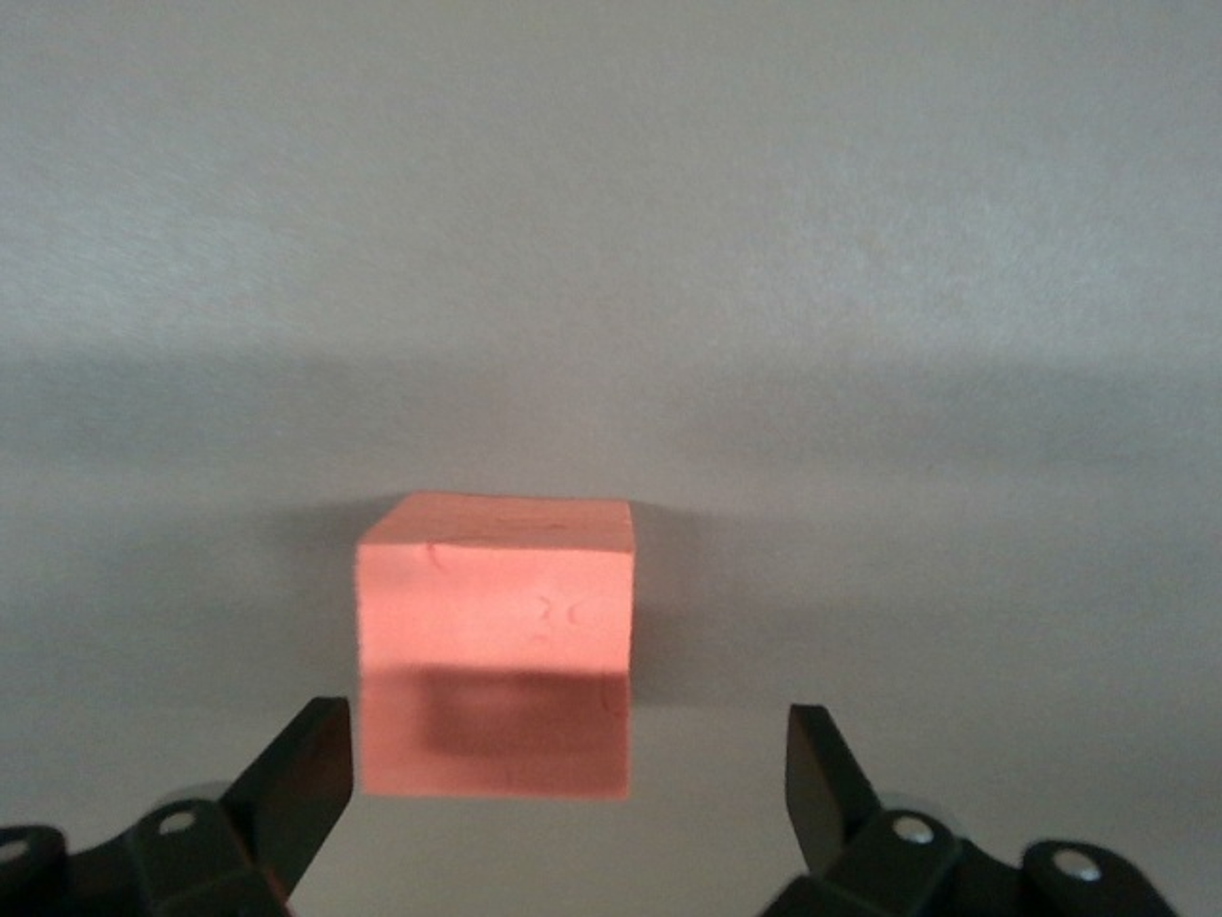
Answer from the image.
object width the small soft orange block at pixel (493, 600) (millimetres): 58
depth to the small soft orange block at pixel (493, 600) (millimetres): 158
